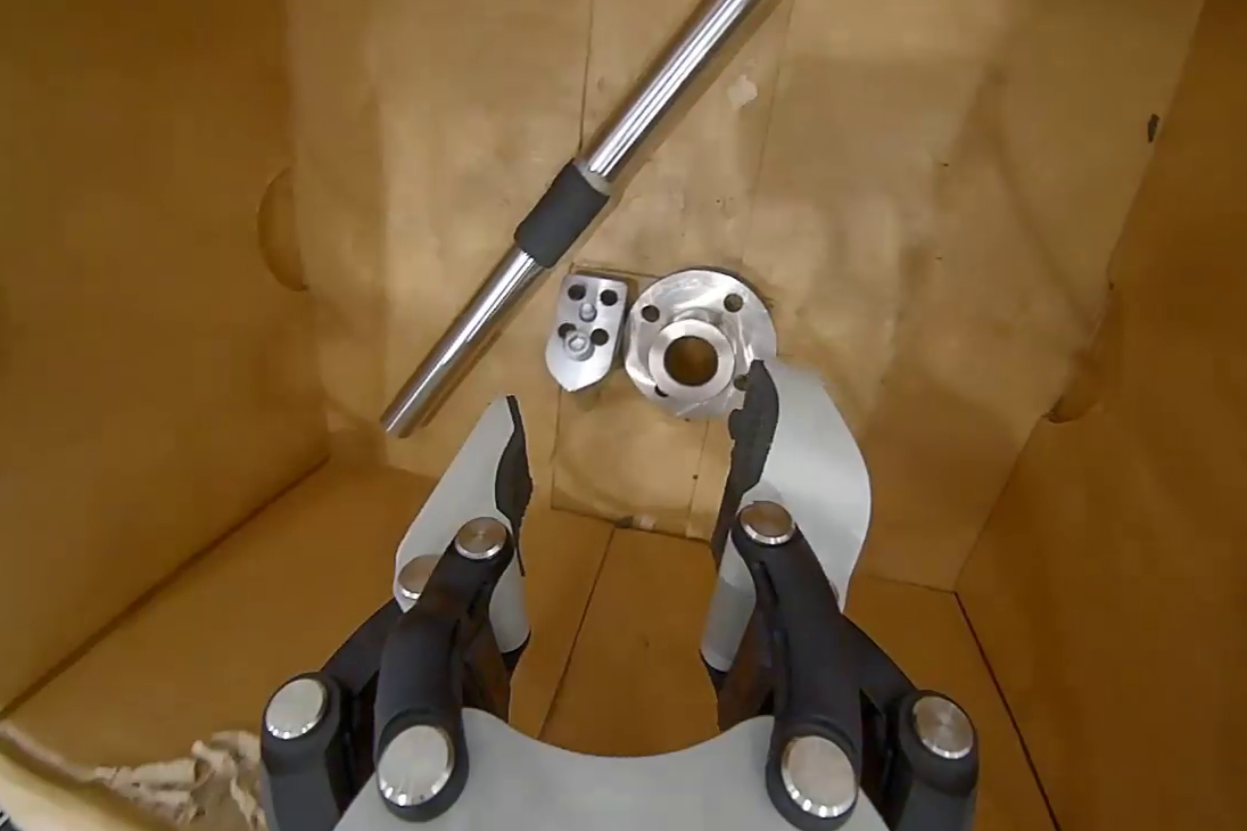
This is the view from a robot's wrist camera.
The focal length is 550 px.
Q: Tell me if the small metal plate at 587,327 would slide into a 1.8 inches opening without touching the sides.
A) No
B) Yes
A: B
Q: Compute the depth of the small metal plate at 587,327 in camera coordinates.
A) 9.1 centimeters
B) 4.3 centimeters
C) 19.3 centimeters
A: C
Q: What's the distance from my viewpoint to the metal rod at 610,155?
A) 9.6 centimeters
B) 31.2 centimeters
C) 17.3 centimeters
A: C
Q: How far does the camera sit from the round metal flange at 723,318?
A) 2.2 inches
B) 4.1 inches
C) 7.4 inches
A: C
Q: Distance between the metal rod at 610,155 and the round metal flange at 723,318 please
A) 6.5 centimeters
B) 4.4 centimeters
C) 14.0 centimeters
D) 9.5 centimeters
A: A
